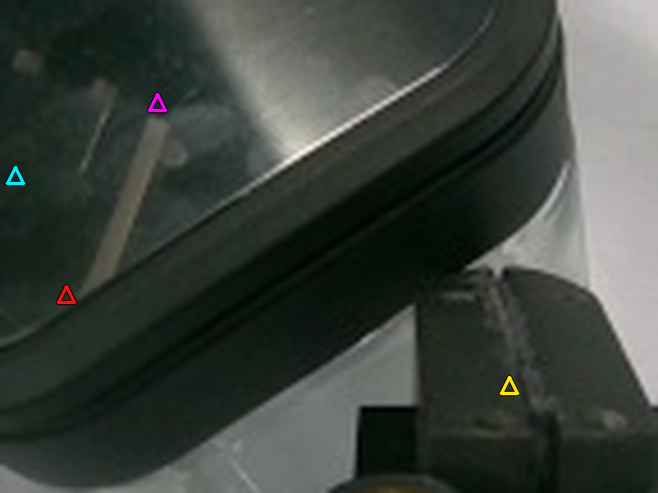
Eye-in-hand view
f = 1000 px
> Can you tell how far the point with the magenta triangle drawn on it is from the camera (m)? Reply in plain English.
Roughly 0.092 meters from the viewpoint.
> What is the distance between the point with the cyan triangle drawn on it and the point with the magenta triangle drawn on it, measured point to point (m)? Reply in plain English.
I'd say 0.025 meters.
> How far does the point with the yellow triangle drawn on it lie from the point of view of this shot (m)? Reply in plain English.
About 0.081 meters from the camera.
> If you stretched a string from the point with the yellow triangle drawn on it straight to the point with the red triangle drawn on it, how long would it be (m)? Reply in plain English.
It comes to 0.046 meters.
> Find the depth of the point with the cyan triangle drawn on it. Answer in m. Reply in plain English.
The depth is 0.109 meters.
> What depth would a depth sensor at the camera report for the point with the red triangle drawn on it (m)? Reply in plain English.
That's 0.101 meters.
